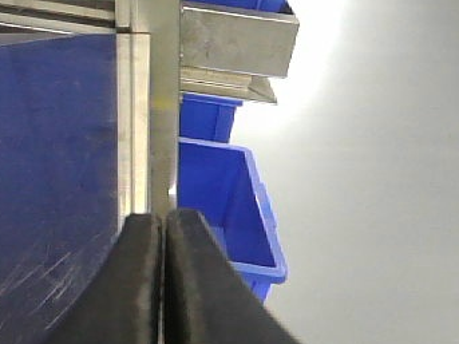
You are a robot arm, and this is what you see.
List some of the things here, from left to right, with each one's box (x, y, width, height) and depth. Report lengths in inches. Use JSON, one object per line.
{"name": "blue plastic bin", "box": [178, 138, 110, 163], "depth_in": 53.0}
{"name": "blue plastic bin", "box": [181, 94, 61, 49], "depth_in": 57.5}

